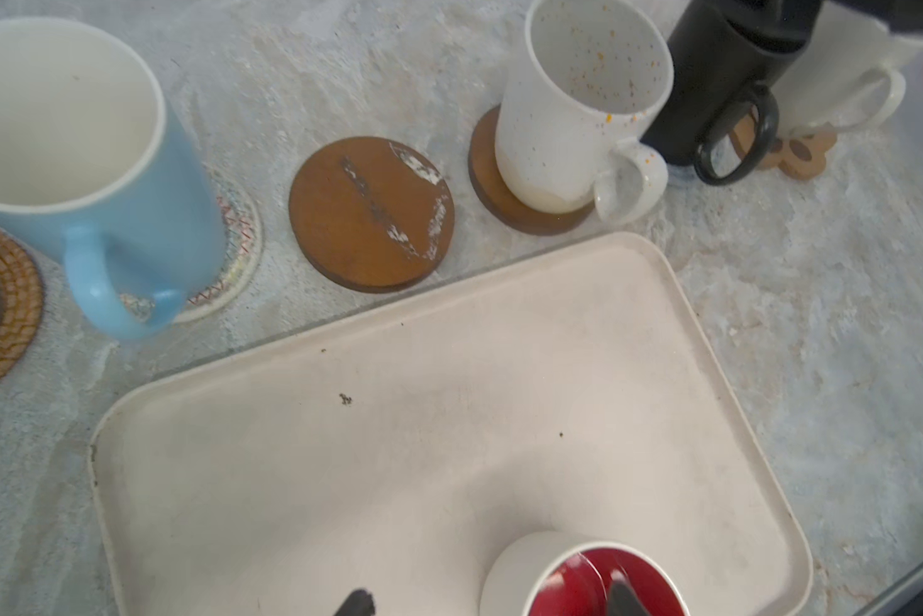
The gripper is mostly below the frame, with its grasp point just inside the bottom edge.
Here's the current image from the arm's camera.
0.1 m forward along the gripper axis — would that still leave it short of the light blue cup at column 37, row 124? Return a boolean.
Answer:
True
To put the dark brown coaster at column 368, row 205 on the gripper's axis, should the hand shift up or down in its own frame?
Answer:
up
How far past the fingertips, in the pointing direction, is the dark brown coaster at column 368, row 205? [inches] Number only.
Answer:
9.5
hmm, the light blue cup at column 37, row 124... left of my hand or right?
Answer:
left
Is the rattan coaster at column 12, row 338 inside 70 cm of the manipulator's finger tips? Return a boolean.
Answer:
True
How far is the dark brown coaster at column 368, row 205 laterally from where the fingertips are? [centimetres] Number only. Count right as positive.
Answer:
-7.4
